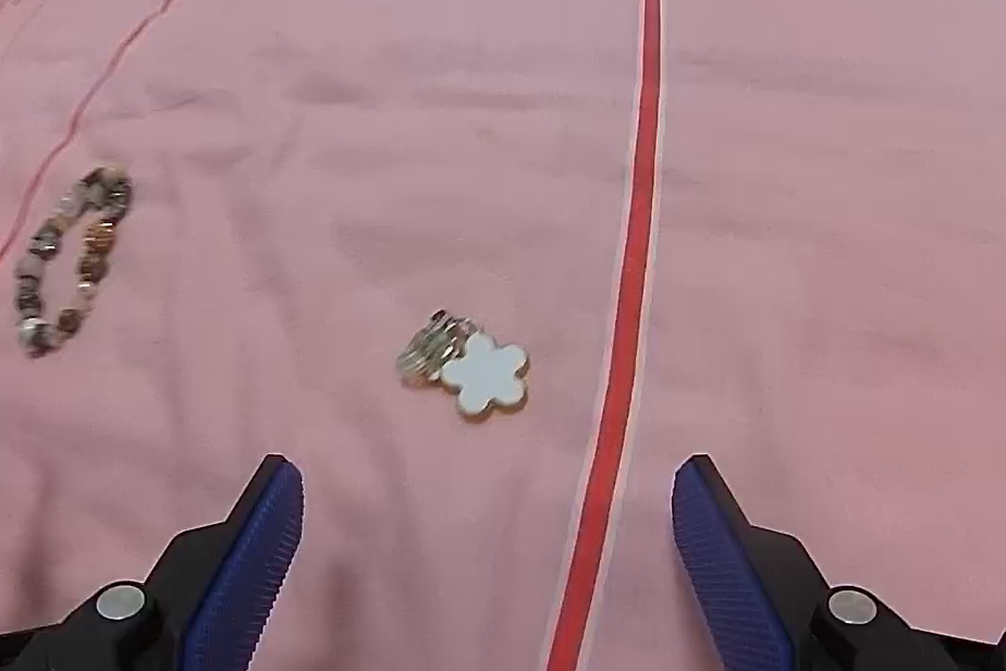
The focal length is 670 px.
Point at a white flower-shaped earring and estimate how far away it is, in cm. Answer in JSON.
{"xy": [486, 375], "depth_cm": 15.2}
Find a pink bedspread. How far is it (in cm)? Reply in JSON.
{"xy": [904, 162], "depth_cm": 15.7}
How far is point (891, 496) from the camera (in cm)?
11.6
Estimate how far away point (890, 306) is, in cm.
13.7
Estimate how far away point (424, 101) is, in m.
0.208
